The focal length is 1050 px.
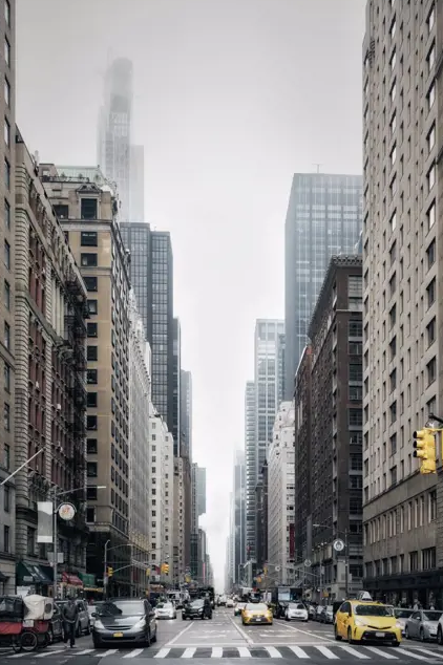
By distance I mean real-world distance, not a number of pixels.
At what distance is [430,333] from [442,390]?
267 inches

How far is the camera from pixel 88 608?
64453 mm

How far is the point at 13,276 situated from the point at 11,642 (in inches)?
1496

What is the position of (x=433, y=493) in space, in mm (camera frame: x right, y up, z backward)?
(14829, -11295, -73960)

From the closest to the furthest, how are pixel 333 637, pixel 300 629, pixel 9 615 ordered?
pixel 9 615 < pixel 333 637 < pixel 300 629

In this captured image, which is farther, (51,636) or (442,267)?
(442,267)

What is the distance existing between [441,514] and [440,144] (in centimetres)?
2558

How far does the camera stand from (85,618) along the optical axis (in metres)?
54.5

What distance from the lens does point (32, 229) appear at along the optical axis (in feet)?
259

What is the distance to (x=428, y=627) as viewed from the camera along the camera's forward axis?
46883mm

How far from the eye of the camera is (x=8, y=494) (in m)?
70.2

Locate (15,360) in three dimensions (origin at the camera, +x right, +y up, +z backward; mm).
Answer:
(-14156, -1908, -72337)

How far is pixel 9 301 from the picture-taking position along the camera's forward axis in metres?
71.6

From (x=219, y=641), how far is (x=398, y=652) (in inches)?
400

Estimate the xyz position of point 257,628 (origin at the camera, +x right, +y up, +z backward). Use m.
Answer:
(2.14, -17.56, -62.55)

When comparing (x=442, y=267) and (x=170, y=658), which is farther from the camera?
(x=442, y=267)

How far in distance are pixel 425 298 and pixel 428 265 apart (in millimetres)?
2403

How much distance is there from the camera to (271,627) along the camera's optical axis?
65397 mm

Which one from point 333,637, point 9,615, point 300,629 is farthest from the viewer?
point 300,629

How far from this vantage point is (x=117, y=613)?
39493mm

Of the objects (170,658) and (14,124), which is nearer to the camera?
(170,658)

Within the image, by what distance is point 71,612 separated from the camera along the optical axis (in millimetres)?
39588

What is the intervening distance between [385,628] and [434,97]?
47189 mm
